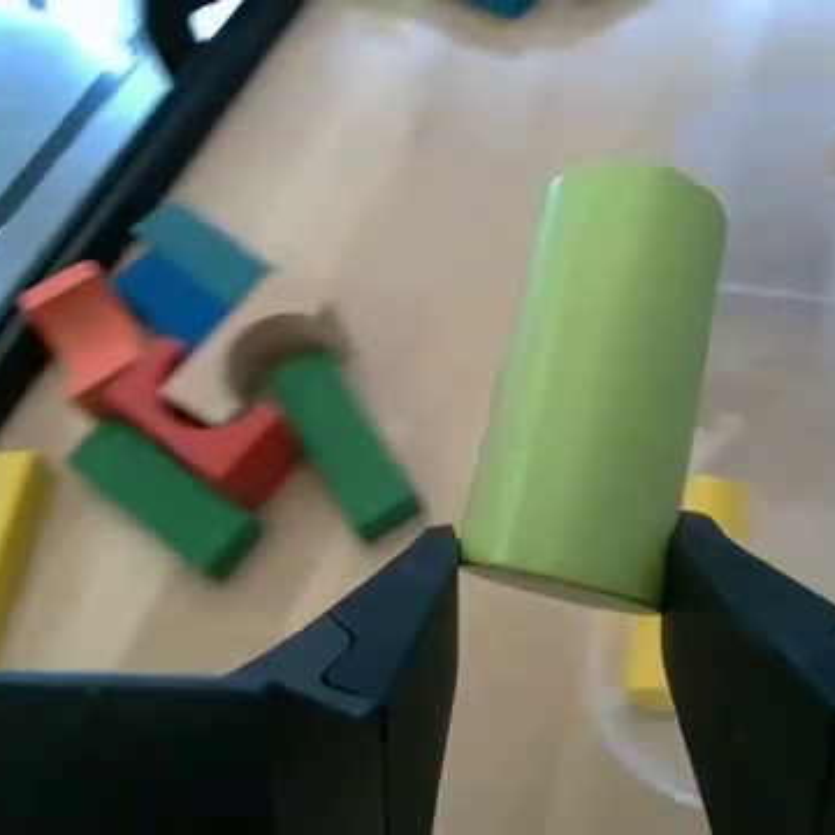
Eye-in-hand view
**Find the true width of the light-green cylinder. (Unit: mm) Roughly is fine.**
About 27 millimeters

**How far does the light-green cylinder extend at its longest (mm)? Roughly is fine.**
About 61 millimeters

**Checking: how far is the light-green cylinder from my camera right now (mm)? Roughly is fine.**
About 97 millimeters

